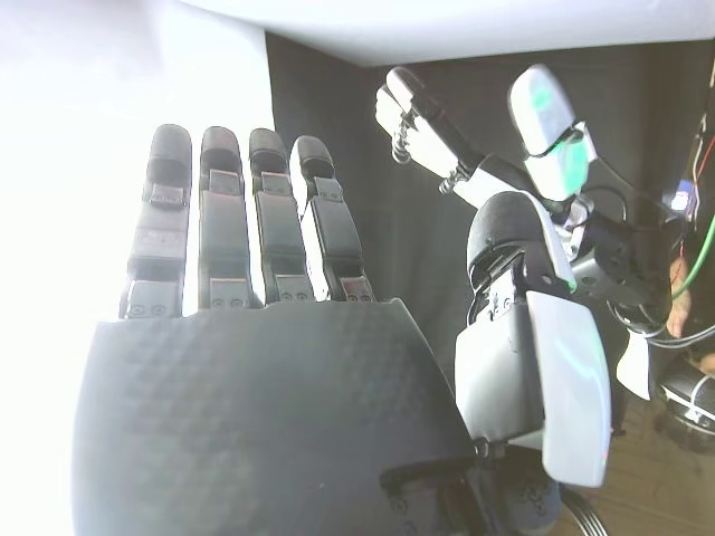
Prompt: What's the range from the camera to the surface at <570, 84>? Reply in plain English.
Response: The range from the camera to the surface at <570, 84> is 65.4 centimeters.

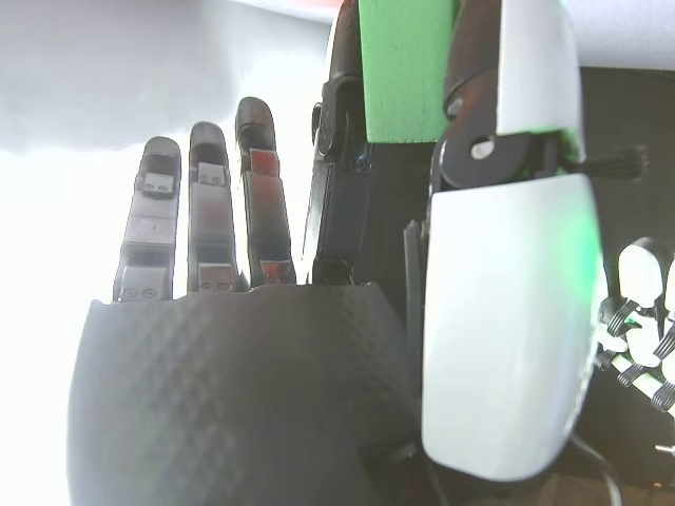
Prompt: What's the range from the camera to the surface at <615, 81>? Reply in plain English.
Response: The range from the camera to the surface at <615, 81> is 47.7 centimeters.

